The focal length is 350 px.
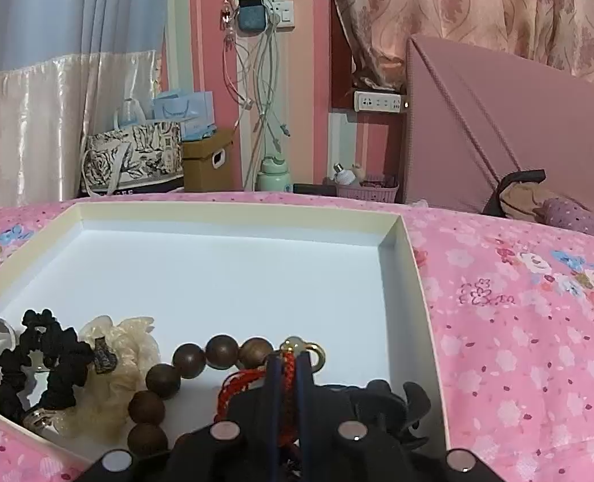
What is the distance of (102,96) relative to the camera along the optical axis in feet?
2.418

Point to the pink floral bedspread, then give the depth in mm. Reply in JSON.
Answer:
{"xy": [542, 353], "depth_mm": 180}

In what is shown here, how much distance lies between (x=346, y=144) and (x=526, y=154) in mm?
589

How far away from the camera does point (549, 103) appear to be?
0.857 m

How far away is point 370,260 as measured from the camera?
28.6 centimetres

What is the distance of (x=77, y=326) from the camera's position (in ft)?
0.689

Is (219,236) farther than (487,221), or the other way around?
(487,221)

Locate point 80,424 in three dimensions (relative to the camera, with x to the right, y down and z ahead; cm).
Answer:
(-10.8, 9.0, 13.4)

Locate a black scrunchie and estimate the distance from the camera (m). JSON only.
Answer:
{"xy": [48, 359], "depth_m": 0.158}

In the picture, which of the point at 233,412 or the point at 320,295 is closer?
the point at 233,412

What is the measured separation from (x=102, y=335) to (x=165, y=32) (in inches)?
44.31

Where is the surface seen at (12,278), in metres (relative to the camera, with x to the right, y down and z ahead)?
(-0.248, 0.027, 0.231)

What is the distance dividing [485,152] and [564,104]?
383 millimetres

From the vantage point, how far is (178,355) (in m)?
0.174

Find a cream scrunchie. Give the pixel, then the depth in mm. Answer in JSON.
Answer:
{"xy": [125, 353], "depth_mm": 158}

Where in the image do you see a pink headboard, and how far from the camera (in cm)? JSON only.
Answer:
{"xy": [570, 142], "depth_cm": 87.4}

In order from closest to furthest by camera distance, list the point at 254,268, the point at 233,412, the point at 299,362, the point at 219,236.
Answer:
the point at 233,412 → the point at 299,362 → the point at 254,268 → the point at 219,236

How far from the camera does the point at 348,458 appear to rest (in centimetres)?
6.8

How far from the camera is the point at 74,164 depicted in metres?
0.605

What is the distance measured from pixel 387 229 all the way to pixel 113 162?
65.1 cm

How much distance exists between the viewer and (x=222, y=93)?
1053 millimetres

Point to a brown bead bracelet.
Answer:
[194,359]

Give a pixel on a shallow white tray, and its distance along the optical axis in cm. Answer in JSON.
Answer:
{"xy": [411, 262], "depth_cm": 22.9}
